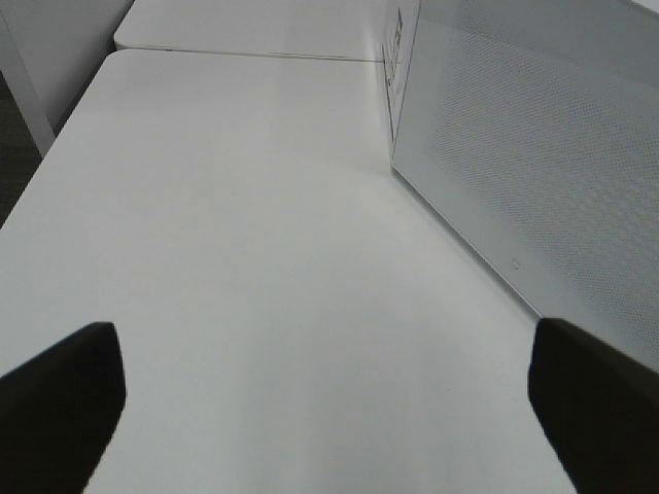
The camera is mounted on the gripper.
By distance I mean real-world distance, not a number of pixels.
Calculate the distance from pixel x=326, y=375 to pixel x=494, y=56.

25.8 centimeters

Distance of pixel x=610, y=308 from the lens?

33.4 centimeters

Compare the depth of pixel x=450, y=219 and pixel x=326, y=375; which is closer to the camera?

pixel x=326, y=375

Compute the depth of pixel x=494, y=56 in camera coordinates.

35.6 centimeters

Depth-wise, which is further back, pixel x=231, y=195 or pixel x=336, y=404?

pixel x=231, y=195

